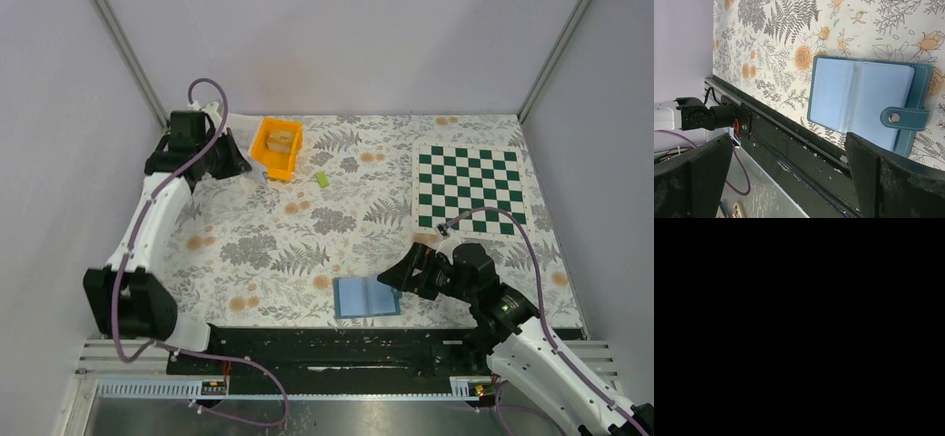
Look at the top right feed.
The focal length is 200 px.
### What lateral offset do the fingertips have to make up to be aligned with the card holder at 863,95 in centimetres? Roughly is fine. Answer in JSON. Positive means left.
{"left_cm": -9}

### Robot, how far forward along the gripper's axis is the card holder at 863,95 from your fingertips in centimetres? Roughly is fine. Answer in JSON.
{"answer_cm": 8}

